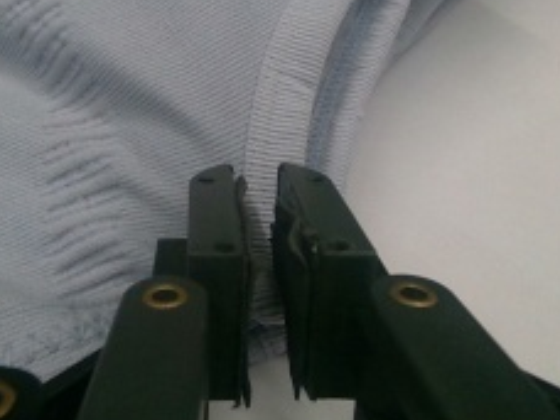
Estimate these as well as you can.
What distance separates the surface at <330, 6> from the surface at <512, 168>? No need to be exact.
~8 cm

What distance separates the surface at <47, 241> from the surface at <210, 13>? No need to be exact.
~6 cm

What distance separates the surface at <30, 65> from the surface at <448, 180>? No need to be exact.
~12 cm

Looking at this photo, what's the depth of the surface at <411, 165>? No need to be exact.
16 cm.

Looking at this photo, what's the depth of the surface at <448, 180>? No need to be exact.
It's roughly 16 cm from the lens.

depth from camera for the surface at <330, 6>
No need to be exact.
The camera is 12 cm from the surface at <330, 6>.

